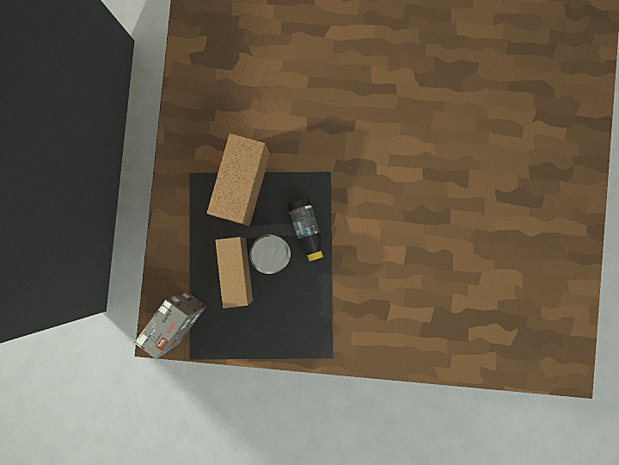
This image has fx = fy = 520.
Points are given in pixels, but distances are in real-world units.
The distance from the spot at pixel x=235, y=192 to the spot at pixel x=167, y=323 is 26.7 cm.
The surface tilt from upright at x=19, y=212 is 0°.
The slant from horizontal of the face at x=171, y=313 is 0°.
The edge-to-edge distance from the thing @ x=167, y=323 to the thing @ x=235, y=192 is 16.8 cm.
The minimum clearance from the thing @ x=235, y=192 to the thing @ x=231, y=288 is 2.6 cm.
